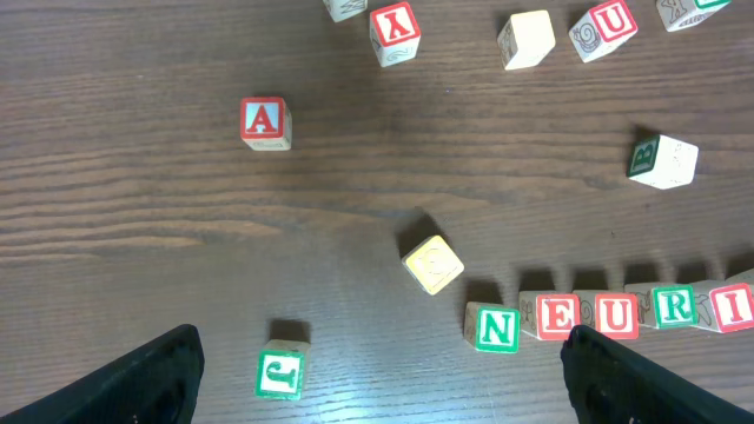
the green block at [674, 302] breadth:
1.1 in
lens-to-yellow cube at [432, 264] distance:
10.2 in
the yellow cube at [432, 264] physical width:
1.2 in
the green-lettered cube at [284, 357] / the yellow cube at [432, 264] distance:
4.5 in
